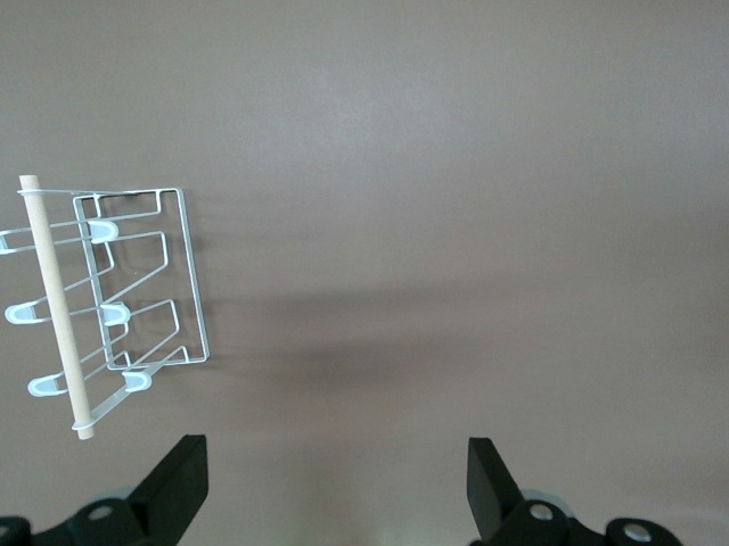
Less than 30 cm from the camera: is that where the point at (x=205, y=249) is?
no
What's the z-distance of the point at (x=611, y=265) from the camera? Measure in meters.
0.57 m.
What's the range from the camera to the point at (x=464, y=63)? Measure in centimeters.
Roughly 51 cm from the viewpoint.
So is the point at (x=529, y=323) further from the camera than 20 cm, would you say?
yes
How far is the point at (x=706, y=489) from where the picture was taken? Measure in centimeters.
Looks like 65 cm.
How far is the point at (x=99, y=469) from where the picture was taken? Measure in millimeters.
Close to 624 mm.
